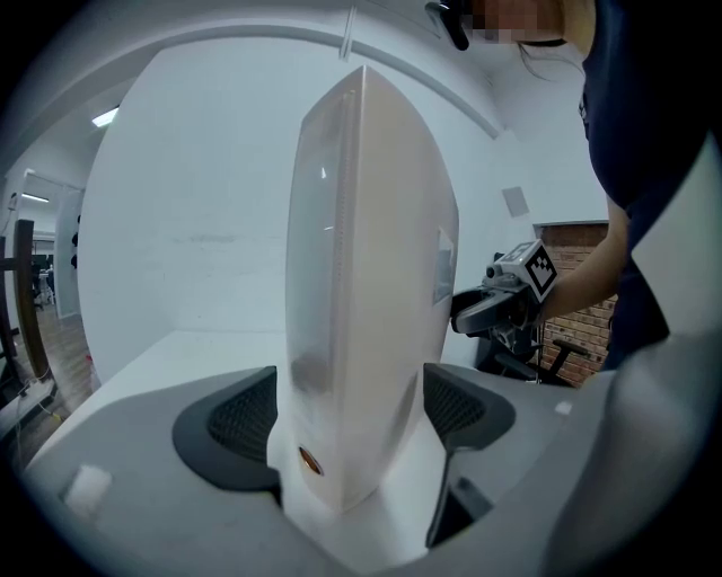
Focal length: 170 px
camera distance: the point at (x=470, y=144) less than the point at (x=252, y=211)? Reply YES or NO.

NO

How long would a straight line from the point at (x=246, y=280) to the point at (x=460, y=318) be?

530 mm

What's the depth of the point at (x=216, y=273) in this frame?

416 mm

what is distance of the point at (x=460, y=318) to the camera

181 mm

